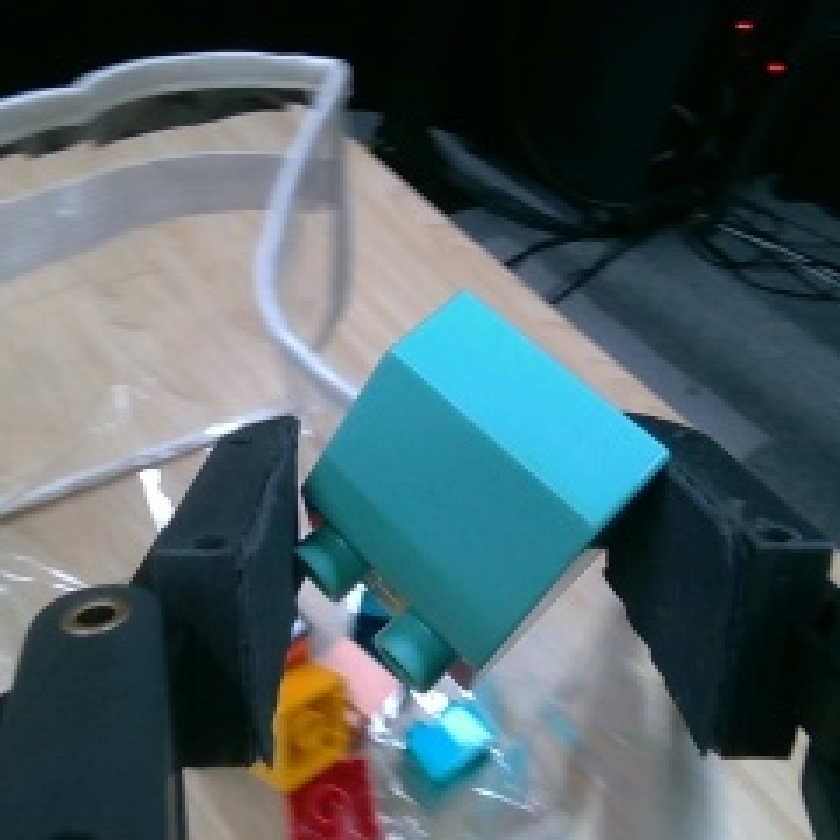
Width across the glossy teal block at pixel (481, 467), please. Answer in a sentence.

The real-world width of the glossy teal block at pixel (481, 467) is close to 3.0cm.

